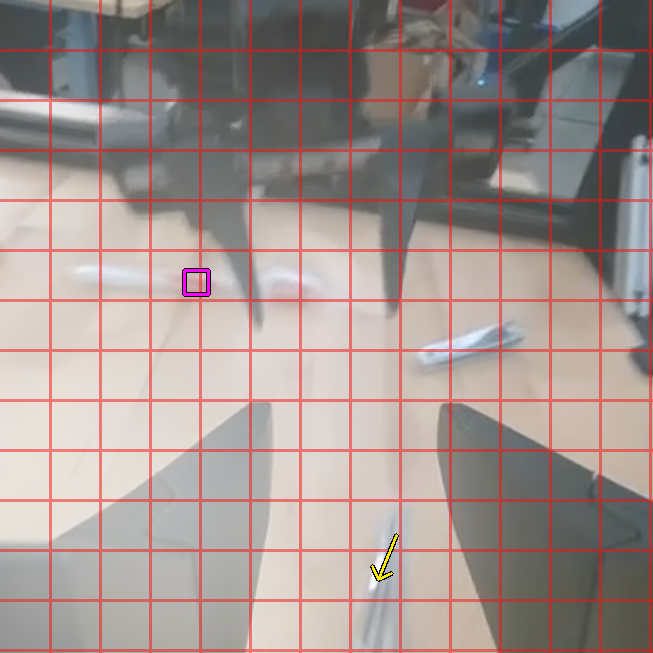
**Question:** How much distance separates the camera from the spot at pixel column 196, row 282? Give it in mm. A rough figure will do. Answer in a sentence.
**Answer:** From the lens, the spot at pixel column 196, row 282 is about 399 mm away.

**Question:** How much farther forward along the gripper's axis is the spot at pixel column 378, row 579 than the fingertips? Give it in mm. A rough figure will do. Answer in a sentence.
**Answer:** In the pointing direction, the distance still to close between the jaws and the spot at pixel column 378, row 579 is 100 mm.

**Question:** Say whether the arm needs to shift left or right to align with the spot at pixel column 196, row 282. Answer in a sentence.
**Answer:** The side of the gripper that the spot at pixel column 196, row 282 is on is the left.

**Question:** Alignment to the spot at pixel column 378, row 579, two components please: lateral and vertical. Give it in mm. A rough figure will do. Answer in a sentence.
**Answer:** Relative to where the gripper currently aims, the spot at pixel column 378, row 579 lies 20 mm to the right and 127 mm down.

